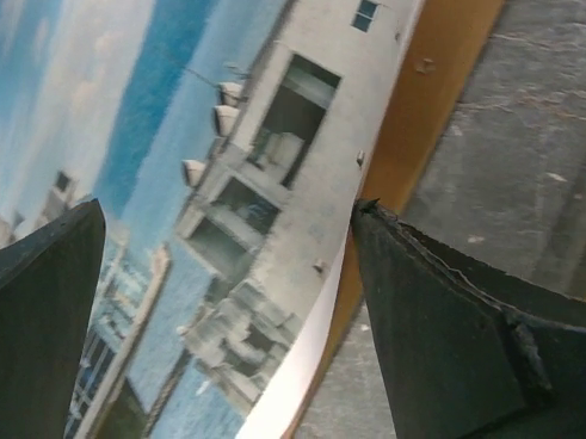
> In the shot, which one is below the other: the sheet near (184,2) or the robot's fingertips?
the robot's fingertips
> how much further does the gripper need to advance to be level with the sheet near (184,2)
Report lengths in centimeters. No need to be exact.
10cm
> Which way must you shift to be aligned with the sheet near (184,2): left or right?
left
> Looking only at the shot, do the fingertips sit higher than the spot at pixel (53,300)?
yes
